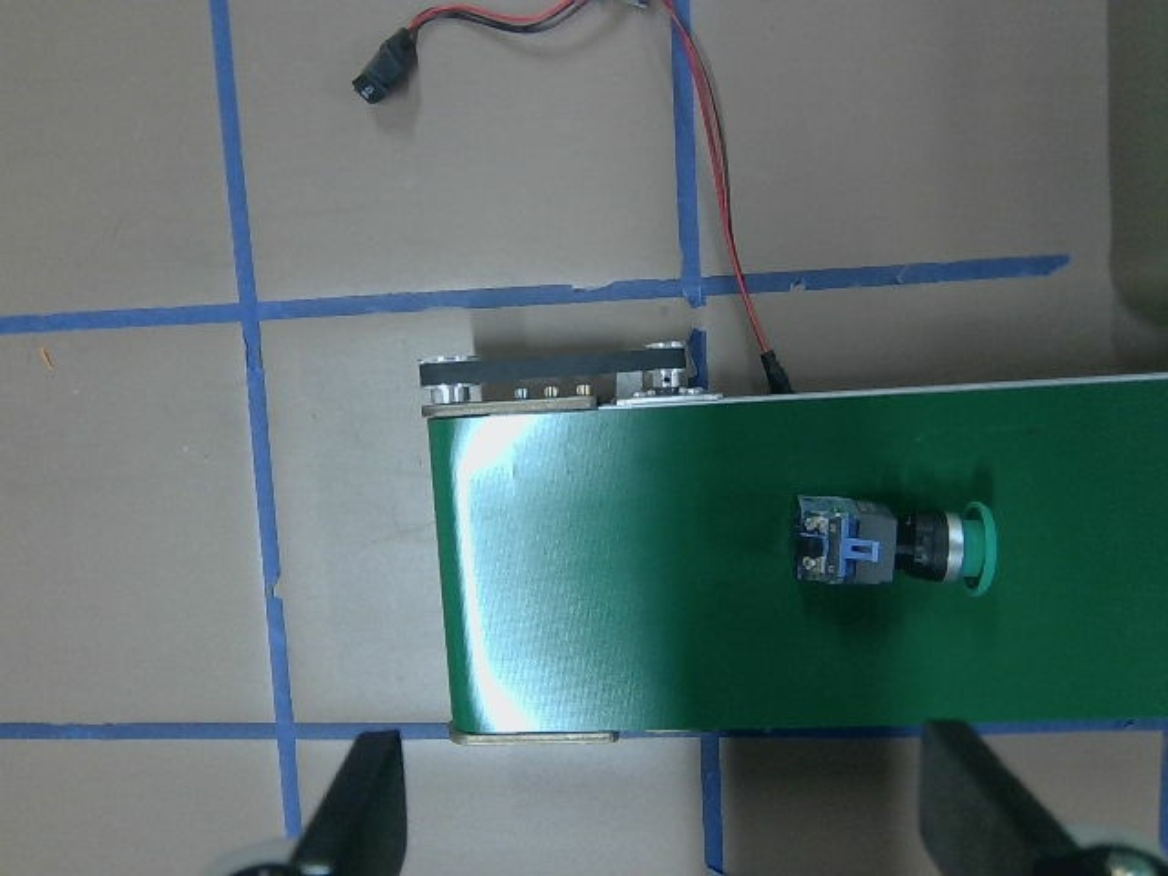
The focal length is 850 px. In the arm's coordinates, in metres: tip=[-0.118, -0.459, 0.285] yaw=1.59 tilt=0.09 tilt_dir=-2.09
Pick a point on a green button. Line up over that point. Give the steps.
Green button: pixel (889, 544)
Where the gripper would land: (660, 535)
Error right in the picture ≈ 0.094 m
Error up in the picture ≈ 0.001 m
Picture right, in the arm's axes = (cos(yaw), sin(yaw)) = (cos(1.59), sin(1.59)) = (-0.019, 1.000)
Picture up, in the arm's axes = (-sin(yaw), cos(yaw)) = (-1.000, -0.019)
Move = error right × picture right + error up × picture up = 0.094 × (-0.019, 1.000) + 0.001 × (-1.000, -0.019) = (-0.003, 0.094) m
Goal = tip + move = (-0.118, -0.459) + (-0.003, 0.094) = (-0.121, -0.365) m
Length of the move = √((-0.003)² + 0.094²) = 0.094 m
Lined up before moving (within 0.02 m)? 0.094 ≥ 0.02, so no
